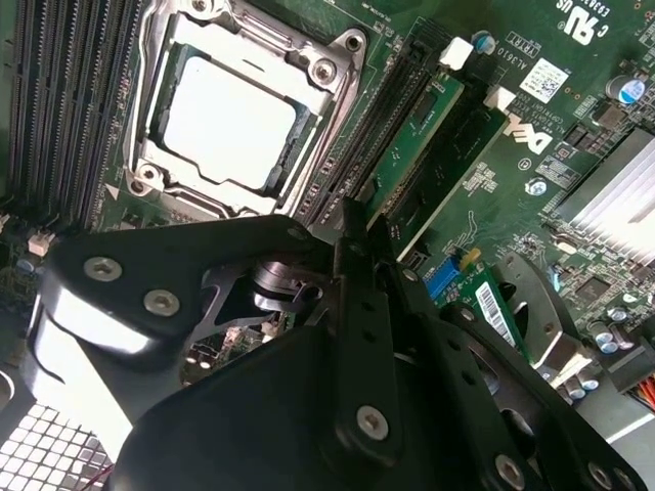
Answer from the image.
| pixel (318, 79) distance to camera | 15 centimetres |
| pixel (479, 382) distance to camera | 9 centimetres |
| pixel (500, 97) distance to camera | 13 centimetres |
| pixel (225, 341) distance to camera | 23 centimetres |
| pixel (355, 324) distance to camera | 9 centimetres |
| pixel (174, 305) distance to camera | 8 centimetres |
